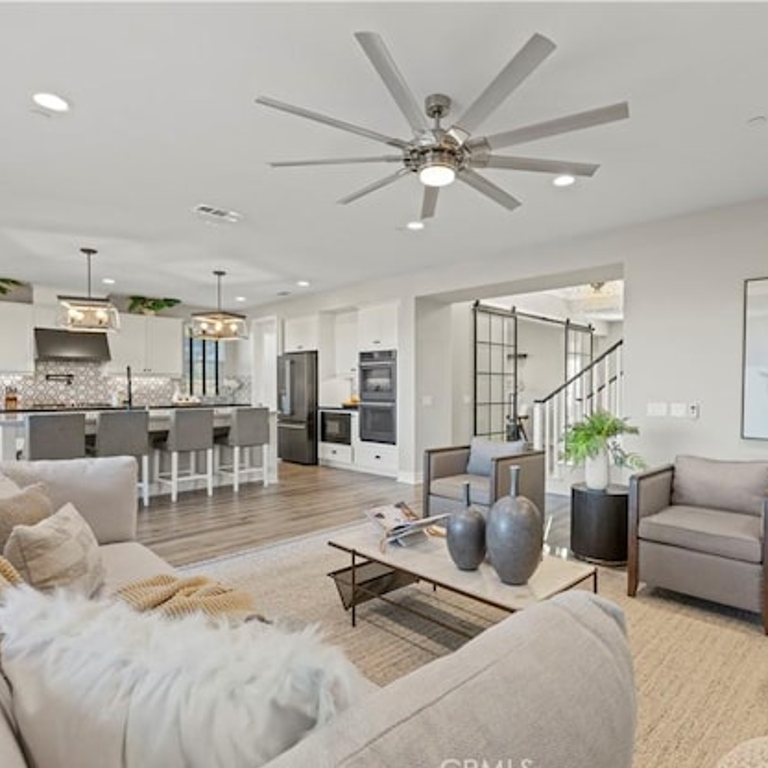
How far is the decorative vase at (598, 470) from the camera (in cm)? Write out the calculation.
Edges: (602, 450), (602, 490)
Physical size ≈ 28.1 cm
Size in the image = 490 - 450 = 40 px
Focal length ≈ 500 px
Distance from the camera = focal length × physical size / size in the image = 500 × 28.1 / 40 = 351.2 cm
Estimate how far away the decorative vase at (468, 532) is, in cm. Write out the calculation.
Edges: (466, 482), (467, 571)
Physical size ≈ 39.3 cm
Size in the image = √((467 - 466)² + (571 - 482)²) = 89 px
Distance from the camera = focal length × physical size / size in the image = 500 × 39.3 / 89 = 220.8 cm
